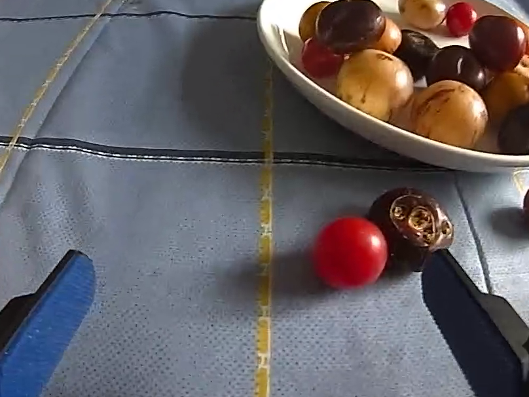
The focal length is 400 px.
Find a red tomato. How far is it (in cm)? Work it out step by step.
Pixel: (348, 247)
Edge pixels: (313, 255), (387, 248)
Apparent size = sqrt((387 - 313)**2 + (255 - 248)**2) = 74 px
Actual size ~ 3.0 cm
Distance from the camera = focal length * actual size / apparent size = 400 * 3.0 / 74 = 16.2 cm
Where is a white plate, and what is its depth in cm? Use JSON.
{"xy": [279, 14], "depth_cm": 28.5}
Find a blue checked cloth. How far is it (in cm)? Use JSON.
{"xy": [83, 103], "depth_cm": 24.4}
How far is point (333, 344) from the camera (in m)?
0.145
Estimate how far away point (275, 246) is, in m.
0.178
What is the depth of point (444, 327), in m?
0.092
